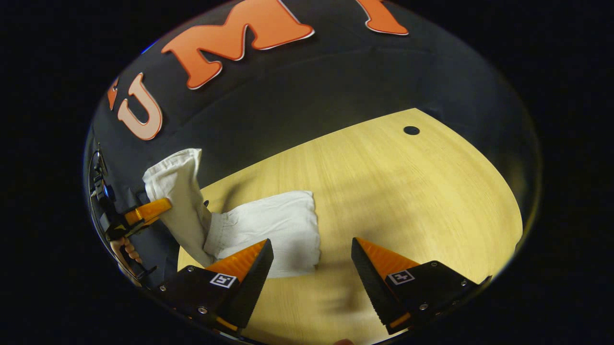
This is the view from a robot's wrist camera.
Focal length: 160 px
Estimate the distance between the camera and the trousers located at (268, 227).
The distance between the camera and the trousers located at (268, 227) comes out to 31.8cm.
Depth of the table located at (407, 201) from the viewer?
The depth at the table located at (407, 201) is 26.4cm.
Estimate the distance between the camera and pixel (240, 72).
Seen from the camera, pixel (240, 72) lies at a depth of 29.0cm.
What's the depth of pixel (215, 184) in this frame?
The camera sees pixel (215, 184) at a depth of 67.0cm.
Has pixel (280, 209) got more than 50cm of space between it and the camera? (yes/no)
No
Pixel (286, 103) is it farther from camera than pixel (366, 247)? (yes/no)
Yes
What's the camera depth reading for pixel (192, 125)?
Relative to the camera, pixel (192, 125) sits at a depth of 38.9cm.
